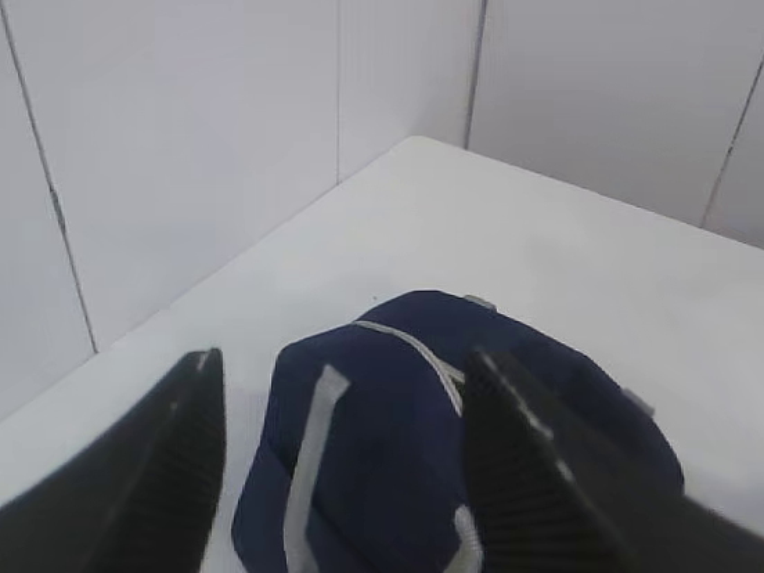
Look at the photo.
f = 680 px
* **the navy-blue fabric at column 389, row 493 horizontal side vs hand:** right
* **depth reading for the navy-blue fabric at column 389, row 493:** 33.4 centimetres
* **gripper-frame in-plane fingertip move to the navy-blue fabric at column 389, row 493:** 2.4 centimetres to the right; 17.2 centimetres down
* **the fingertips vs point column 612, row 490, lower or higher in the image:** higher
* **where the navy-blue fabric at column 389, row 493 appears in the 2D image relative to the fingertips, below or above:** below
